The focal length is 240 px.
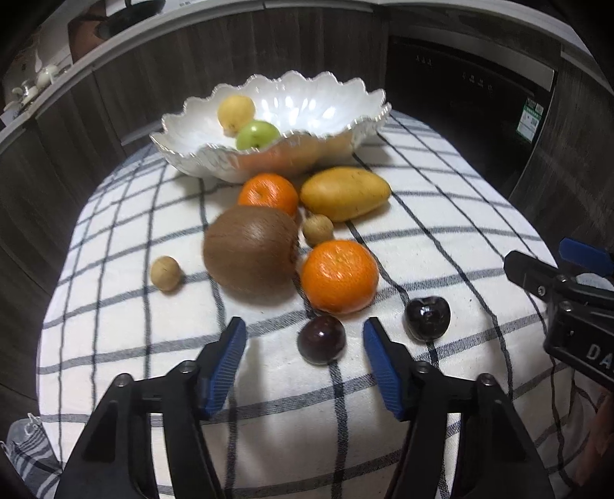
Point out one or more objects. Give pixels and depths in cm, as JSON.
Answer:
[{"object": "white scalloped bowl", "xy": [326, 104], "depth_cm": 30.1}, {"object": "brown kiwi", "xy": [251, 250], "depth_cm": 12.5}, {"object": "yellow mango", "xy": [345, 192], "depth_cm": 17.0}, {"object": "checked cloth", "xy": [115, 346], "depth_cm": 13.1}]

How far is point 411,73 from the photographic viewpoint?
1.608 ft

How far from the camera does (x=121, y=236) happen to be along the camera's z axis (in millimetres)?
201

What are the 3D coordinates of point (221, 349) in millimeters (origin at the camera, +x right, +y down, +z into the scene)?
(-34, 36, 88)

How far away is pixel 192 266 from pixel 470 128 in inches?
24.40

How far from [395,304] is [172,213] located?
0.222 m

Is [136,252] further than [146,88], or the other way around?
[146,88]

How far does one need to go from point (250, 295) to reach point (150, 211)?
16.9 centimetres

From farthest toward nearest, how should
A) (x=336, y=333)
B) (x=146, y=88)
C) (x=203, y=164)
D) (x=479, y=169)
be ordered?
(x=146, y=88) → (x=479, y=169) → (x=203, y=164) → (x=336, y=333)

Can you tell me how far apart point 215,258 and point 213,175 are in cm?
9.9

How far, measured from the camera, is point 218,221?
135 mm

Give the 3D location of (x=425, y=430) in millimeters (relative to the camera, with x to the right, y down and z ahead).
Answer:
(34, 47, 47)

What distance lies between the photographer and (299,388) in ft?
0.389

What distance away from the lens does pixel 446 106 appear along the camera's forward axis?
1.419 ft

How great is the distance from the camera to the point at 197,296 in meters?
0.158

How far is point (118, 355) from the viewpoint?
4.99 inches

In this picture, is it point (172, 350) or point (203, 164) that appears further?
point (203, 164)

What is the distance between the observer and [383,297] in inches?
5.91
